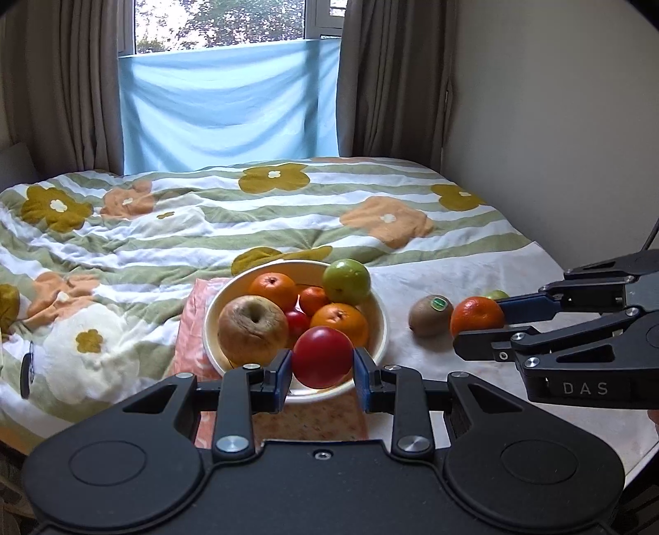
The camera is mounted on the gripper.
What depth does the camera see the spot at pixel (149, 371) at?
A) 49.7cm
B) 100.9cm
A
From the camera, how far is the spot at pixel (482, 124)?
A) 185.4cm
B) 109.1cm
B
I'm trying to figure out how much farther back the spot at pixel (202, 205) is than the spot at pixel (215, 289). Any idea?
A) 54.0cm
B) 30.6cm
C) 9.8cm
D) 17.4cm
A
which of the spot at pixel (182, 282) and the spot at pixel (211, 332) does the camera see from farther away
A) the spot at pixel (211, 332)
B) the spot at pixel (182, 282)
B
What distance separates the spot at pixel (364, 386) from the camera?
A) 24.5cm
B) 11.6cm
B
